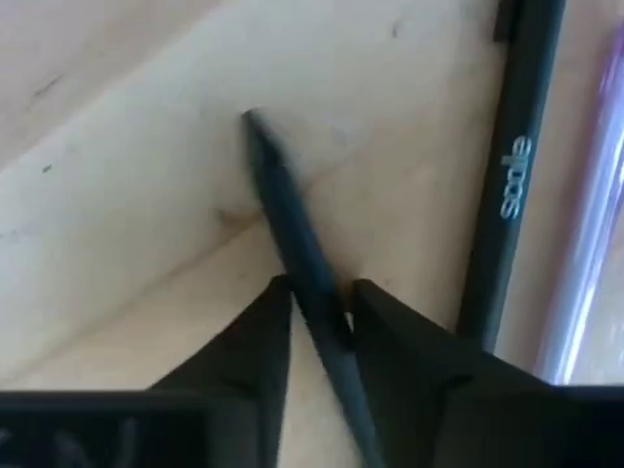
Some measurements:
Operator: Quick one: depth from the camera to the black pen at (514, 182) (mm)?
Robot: 82
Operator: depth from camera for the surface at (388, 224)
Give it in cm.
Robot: 8.6
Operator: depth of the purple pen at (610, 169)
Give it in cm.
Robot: 8.4
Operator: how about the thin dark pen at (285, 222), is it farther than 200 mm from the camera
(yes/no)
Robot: no
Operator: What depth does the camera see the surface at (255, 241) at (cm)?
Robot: 8.4
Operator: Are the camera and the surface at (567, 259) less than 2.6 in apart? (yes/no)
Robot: no
